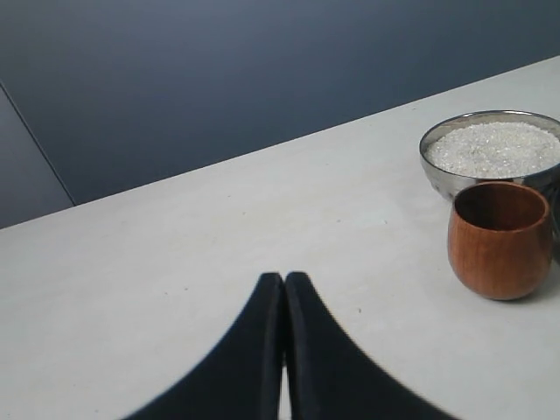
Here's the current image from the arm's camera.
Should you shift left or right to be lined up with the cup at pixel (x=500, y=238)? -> right
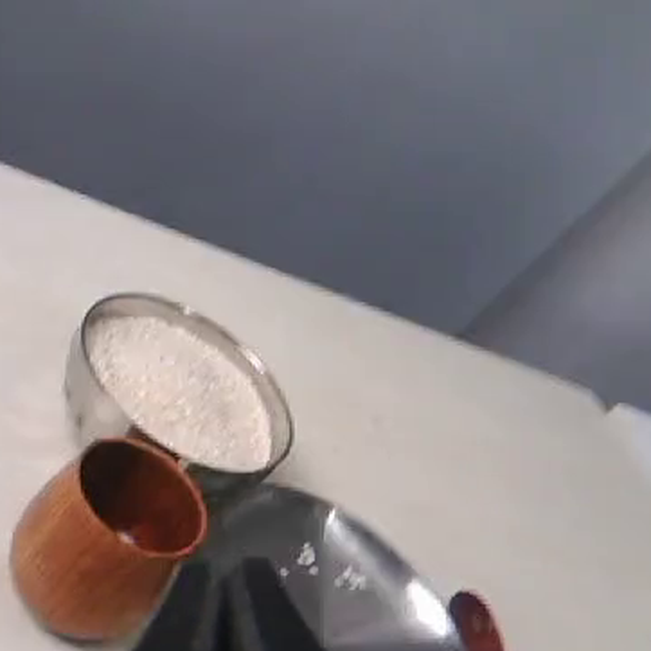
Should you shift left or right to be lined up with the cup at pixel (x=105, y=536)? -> left
